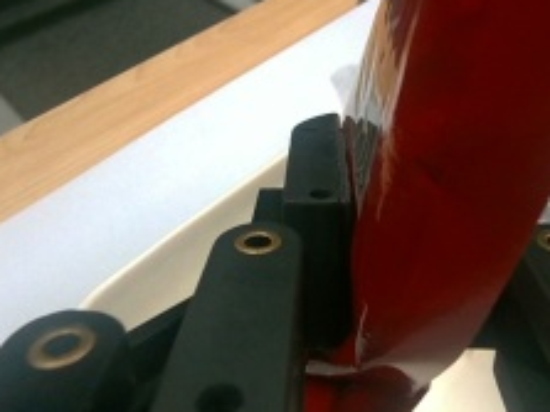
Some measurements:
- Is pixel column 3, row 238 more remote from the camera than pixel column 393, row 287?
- Yes
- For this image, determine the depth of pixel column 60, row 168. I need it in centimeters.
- The camera sees pixel column 60, row 168 at a depth of 36.9 cm.
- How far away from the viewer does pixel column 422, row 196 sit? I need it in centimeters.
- The distance from the camera to pixel column 422, row 196 is 5.9 cm.
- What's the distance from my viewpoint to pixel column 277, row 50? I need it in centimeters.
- The camera sees pixel column 277, row 50 at a depth of 44.1 cm.
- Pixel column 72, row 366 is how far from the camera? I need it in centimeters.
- The estimated depth of pixel column 72, row 366 from the camera is 6.2 cm.
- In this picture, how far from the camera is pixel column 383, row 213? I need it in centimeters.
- In camera coordinates, pixel column 383, row 213 has a depth of 6.4 cm.
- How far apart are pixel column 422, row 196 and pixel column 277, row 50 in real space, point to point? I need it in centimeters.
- Pixel column 277, row 50 lies at a distance from pixel column 422, row 196 of about 40.3 cm.
